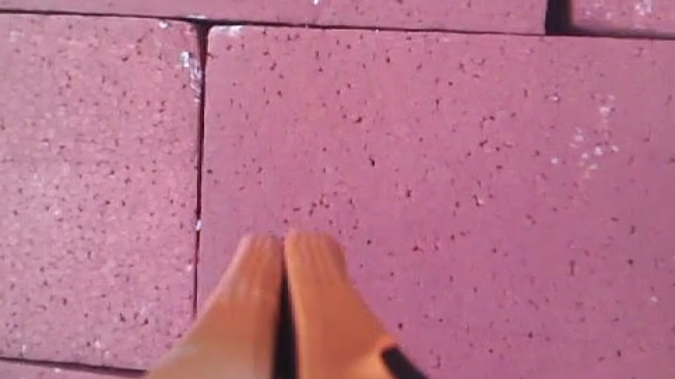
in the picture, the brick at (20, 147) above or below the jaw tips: above
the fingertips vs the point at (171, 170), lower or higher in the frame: lower
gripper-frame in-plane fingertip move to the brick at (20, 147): left: 0.09 meters, then down: 0.03 meters
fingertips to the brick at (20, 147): 0.15 meters
